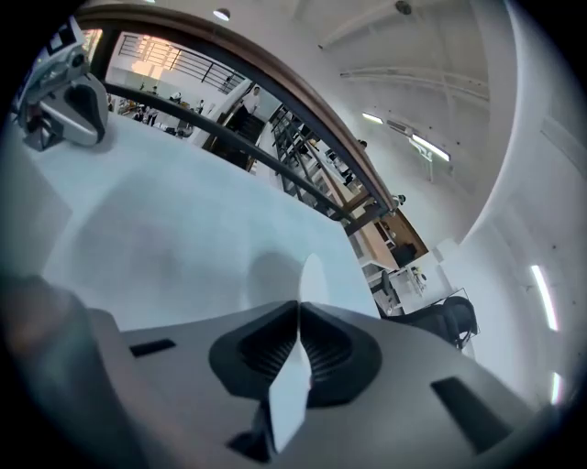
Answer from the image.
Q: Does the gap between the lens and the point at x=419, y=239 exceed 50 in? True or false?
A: True.
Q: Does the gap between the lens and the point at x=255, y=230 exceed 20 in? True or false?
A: False.
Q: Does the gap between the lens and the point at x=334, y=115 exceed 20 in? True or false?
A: False.
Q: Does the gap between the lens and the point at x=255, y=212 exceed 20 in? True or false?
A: False.
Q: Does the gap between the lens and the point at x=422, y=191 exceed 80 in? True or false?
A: True.
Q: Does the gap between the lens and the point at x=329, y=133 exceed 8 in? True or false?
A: True.
